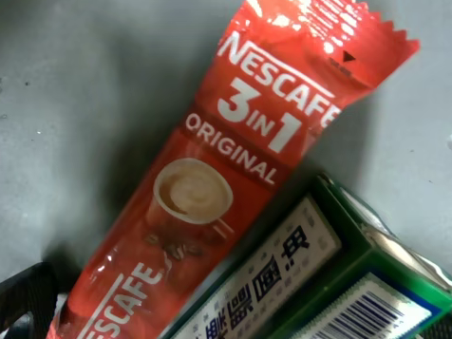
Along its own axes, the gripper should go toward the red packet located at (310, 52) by 2.1 centimeters right and 6.6 centimeters up.
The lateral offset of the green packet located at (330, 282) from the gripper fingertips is 2.5 centimeters right.
